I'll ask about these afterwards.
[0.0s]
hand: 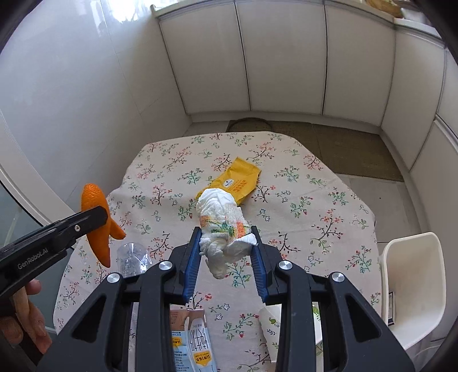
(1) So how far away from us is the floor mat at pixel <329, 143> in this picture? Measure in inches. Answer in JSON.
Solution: {"answer_in": 30.0}
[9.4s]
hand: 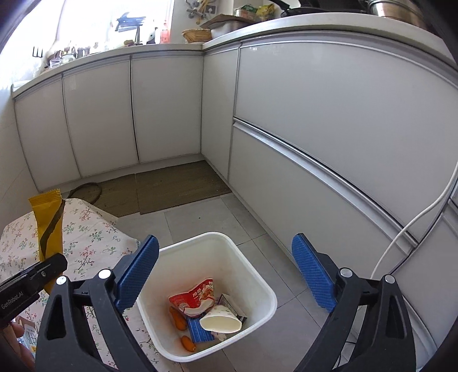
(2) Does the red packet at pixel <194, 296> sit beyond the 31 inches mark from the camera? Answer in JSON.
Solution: {"answer": false}
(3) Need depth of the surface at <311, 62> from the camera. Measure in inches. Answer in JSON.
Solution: {"answer_in": 11.7}
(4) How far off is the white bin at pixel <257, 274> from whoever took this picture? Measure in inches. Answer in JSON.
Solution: {"answer_in": 11.7}
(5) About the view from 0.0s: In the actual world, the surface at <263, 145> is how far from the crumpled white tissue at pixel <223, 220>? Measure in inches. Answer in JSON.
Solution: {"answer_in": 13.2}
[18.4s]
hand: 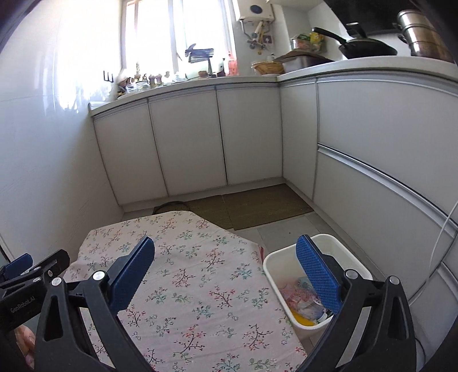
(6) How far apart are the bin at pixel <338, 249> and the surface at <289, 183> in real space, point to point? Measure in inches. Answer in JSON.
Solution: {"answer_in": 34.1}
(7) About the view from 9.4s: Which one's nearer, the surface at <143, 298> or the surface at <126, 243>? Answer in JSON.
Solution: {"answer": "surface at <143, 298>"}
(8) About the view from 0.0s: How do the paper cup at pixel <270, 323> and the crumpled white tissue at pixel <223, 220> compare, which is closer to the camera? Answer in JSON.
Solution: {"answer": "crumpled white tissue"}
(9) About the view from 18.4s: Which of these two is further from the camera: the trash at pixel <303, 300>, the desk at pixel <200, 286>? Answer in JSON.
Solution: {"answer": "trash"}
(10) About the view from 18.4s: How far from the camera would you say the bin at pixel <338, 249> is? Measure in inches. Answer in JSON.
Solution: {"answer_in": 15.0}
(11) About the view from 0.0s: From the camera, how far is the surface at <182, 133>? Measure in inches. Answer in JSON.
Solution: {"answer_in": 39.7}
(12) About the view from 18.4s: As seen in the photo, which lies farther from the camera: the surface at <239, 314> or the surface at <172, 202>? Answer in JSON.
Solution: {"answer": "surface at <172, 202>"}
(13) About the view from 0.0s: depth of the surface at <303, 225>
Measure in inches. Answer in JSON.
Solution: {"answer_in": 10.4}
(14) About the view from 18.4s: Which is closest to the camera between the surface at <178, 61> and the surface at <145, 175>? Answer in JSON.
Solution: {"answer": "surface at <145, 175>"}
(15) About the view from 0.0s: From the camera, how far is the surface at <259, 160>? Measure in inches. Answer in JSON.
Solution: {"answer_in": 14.6}
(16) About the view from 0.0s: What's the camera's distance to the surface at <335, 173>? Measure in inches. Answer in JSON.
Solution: {"answer_in": 25.4}
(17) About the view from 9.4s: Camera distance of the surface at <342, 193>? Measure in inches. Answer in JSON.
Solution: {"answer_in": 12.9}
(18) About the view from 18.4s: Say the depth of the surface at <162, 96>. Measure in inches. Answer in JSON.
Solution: {"answer_in": 34.0}
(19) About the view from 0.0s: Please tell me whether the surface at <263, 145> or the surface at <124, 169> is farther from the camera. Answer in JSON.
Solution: {"answer": "surface at <124, 169>"}
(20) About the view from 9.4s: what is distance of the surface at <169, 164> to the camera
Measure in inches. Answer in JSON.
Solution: {"answer_in": 42.8}
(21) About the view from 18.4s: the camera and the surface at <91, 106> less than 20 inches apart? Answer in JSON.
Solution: {"answer": false}
